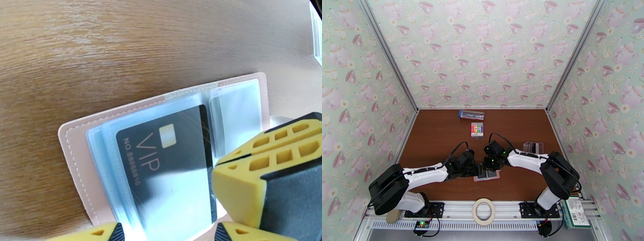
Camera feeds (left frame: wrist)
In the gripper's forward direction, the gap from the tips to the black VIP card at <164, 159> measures 0.04 meters.
